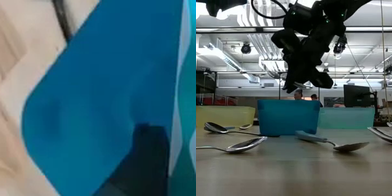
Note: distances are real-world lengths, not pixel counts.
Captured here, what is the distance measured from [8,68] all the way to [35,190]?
0.076 meters

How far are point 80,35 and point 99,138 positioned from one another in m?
0.060

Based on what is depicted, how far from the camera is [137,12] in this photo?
0.532 ft

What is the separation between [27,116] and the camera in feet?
0.564

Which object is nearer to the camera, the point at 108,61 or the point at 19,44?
the point at 108,61

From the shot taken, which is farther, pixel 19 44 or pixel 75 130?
pixel 19 44

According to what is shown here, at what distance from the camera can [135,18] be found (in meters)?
0.165

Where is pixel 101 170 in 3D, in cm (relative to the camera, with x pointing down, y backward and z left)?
(3.1, -18.3, -0.2)

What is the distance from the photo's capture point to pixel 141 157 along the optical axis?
8.5cm

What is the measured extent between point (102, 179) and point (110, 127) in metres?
0.034

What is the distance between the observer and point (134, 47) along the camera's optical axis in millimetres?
184

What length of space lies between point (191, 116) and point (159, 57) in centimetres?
13.3

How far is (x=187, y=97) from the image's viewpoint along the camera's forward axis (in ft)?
0.243

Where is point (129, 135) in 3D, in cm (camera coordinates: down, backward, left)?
(1.9, -21.3, -1.7)

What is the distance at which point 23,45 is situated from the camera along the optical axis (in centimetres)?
25.8

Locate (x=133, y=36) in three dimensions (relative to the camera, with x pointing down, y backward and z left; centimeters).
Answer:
(-2.6, -17.6, -1.5)

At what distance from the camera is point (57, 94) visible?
176mm

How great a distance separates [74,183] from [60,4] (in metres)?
0.109

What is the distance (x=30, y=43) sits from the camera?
25.4 cm

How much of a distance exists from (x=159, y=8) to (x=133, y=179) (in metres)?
0.109
